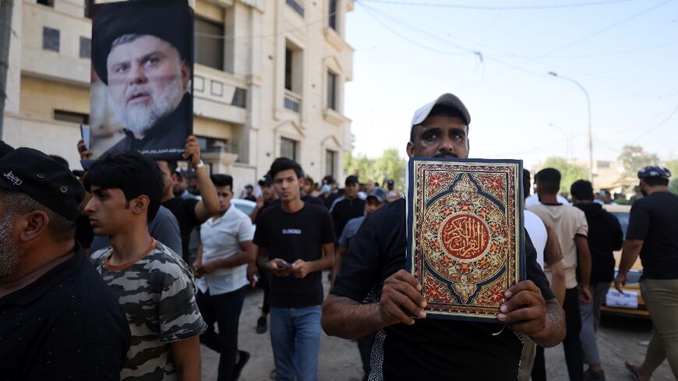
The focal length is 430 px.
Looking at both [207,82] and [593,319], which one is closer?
[593,319]

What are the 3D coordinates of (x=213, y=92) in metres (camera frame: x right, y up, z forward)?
(-4.92, 3.86, 17.06)

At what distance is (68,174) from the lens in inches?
63.2

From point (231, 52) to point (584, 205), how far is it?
16002mm

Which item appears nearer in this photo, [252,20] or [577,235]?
[577,235]

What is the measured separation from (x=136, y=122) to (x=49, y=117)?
11.4 m

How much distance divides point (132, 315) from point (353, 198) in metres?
6.60

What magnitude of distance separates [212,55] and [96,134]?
15.4 m

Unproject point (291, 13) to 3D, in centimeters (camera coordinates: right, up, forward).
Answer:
(-227, 852, 2088)

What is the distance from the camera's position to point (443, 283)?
55.3 inches

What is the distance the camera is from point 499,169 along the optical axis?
1.47m

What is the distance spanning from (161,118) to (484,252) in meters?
3.05

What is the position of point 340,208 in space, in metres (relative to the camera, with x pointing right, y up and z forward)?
(0.02, -0.35, 8.38)

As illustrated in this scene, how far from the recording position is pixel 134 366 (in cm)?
190

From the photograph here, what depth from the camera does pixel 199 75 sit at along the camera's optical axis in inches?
647

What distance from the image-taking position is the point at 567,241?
4371 mm

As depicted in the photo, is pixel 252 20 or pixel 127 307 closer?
pixel 127 307

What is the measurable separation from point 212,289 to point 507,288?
11.2ft

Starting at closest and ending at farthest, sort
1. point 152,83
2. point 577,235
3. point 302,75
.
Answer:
point 152,83 < point 577,235 < point 302,75

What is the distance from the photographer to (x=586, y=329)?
4.63 m

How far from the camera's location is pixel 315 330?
369 centimetres

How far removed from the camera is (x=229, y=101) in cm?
1772

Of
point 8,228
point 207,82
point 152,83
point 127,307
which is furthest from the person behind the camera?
point 207,82
